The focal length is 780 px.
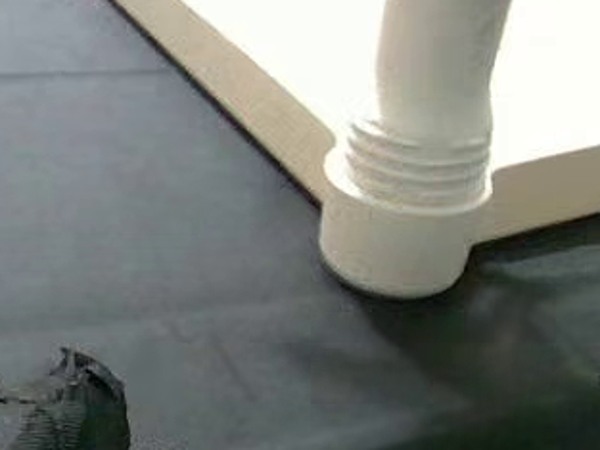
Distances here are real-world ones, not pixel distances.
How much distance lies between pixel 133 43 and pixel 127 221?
0.591ft

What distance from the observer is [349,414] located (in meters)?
0.21

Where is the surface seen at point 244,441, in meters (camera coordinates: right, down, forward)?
(-0.015, 0.059, 0.205)

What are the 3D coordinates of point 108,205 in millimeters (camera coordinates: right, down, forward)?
(-72, -7, 296)

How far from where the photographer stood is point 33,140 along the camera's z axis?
0.34 metres

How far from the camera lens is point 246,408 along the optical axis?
21.4 cm

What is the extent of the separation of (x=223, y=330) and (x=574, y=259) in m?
0.13

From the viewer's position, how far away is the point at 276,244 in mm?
280

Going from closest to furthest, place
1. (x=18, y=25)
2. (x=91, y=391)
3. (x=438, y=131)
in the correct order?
(x=91, y=391) < (x=438, y=131) < (x=18, y=25)

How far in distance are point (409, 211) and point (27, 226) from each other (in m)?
0.14

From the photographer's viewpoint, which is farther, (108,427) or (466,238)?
(466,238)

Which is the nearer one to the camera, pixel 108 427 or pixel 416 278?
pixel 108 427

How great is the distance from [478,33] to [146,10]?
27.7cm

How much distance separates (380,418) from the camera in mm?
215

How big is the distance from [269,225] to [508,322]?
9.5cm

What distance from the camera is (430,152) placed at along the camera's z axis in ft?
0.72

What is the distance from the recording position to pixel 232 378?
223mm

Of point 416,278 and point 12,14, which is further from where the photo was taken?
point 12,14

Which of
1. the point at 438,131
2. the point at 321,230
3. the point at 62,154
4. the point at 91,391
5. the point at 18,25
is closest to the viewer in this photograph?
the point at 91,391

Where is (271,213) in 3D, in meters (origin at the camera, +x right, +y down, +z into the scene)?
(-0.011, -0.004, 0.296)

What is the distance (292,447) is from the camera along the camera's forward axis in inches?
8.16

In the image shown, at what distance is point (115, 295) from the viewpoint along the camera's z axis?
25.1 cm

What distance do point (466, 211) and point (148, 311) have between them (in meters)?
0.10
